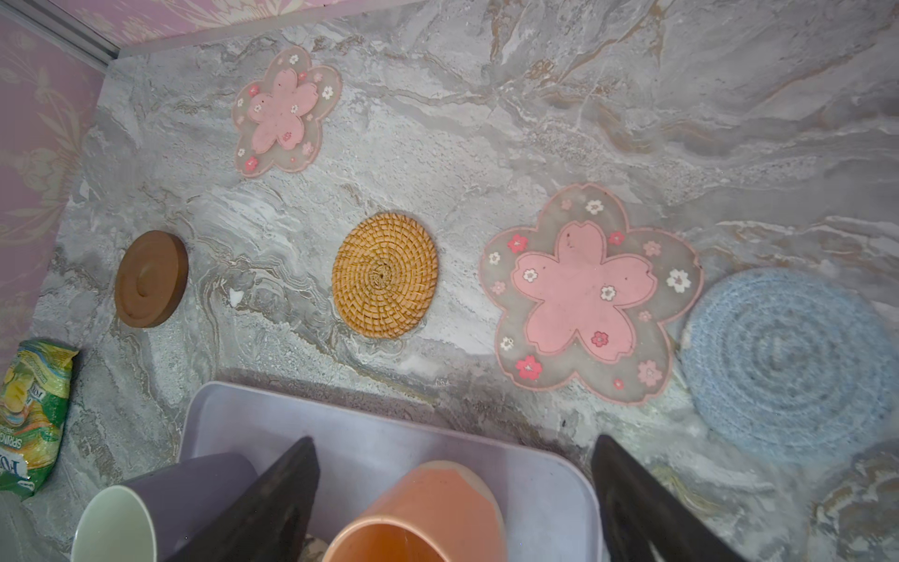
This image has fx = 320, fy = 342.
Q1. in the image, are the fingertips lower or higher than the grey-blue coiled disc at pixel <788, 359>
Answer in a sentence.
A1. In the image, the fingertips appear lower than the grey-blue coiled disc at pixel <788, 359>.

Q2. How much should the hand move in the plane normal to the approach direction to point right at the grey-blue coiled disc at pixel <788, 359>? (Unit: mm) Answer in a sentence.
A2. Move 207 millimetres to the right and 42 millimetres down.

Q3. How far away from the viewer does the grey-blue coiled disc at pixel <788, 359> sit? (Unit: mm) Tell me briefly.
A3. 194 millimetres, roughly.

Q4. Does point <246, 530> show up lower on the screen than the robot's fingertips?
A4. Yes.

